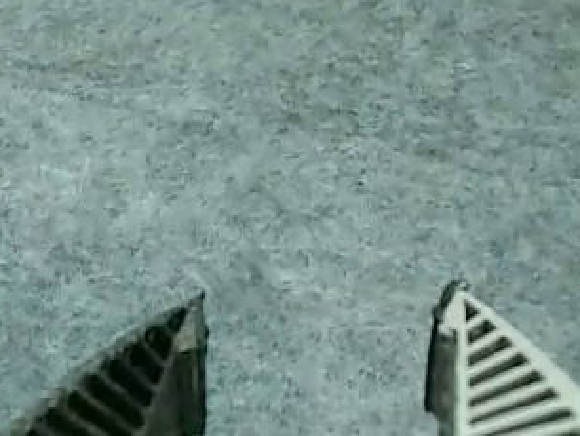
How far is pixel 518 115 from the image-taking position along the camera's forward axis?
0.684ft

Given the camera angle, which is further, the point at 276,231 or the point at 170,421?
the point at 276,231

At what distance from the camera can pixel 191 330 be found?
0.124m

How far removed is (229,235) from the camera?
0.647ft

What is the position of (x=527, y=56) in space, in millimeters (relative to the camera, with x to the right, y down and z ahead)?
(59, -40, 216)

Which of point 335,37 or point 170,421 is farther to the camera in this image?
point 335,37

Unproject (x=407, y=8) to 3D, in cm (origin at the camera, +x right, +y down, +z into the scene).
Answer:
(3.1, -5.5, 22.5)

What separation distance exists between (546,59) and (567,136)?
23mm

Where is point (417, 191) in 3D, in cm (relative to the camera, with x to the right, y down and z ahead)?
(2.9, -0.6, 20.0)

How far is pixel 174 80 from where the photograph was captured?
218 mm

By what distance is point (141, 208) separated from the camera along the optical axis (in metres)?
0.201

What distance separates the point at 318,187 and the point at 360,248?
18 millimetres

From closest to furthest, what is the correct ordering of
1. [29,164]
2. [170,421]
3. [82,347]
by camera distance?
[170,421]
[82,347]
[29,164]

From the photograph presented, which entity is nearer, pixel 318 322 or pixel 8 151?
pixel 318 322

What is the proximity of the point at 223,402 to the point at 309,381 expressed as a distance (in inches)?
0.72

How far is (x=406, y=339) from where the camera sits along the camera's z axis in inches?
7.24

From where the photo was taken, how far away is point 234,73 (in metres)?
0.219

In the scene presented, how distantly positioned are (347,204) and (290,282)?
0.023m

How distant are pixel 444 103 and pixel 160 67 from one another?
0.238 feet

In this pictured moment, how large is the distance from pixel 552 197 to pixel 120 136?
10.4cm

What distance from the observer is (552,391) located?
0.097 metres

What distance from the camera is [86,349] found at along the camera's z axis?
186 mm

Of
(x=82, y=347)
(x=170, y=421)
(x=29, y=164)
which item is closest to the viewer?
(x=170, y=421)
